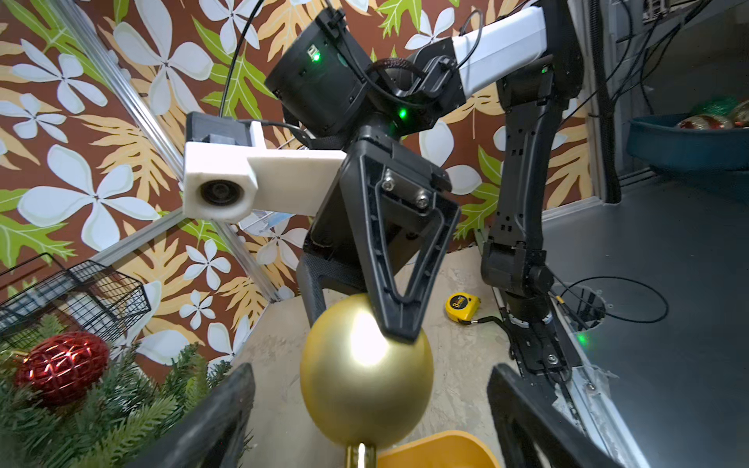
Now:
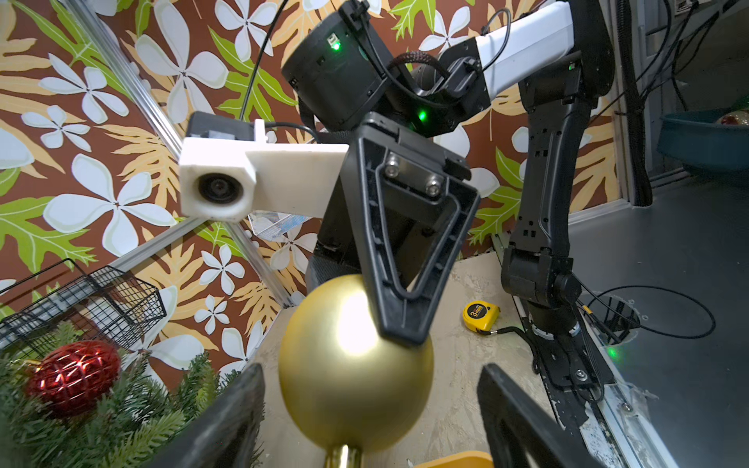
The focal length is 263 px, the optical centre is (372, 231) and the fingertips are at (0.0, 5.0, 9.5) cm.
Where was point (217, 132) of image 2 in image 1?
[217, 136]
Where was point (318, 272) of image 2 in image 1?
[311, 268]
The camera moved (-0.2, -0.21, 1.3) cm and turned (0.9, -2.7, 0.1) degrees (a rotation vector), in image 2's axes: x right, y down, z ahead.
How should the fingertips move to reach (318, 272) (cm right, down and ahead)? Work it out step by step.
In image 1: (311, 268)
Lens distortion: small
Without the rotation = (311, 268) rotated by (-0.9, 2.7, -0.1) degrees = (324, 272)
Disparity in x = 324 - 318 = 6 px, too small to triangulate
Estimated depth ≈ 15.3 cm
Right of the camera ≈ -3.1 cm
Down from the camera ≈ 2.2 cm
From the fingertips = (right, down, depth) - fingertips = (-3.1, 2.2, 15.3) - (0.0, 5.0, 9.5) = (-3.1, -2.8, 5.8) cm
Between the fingers? no
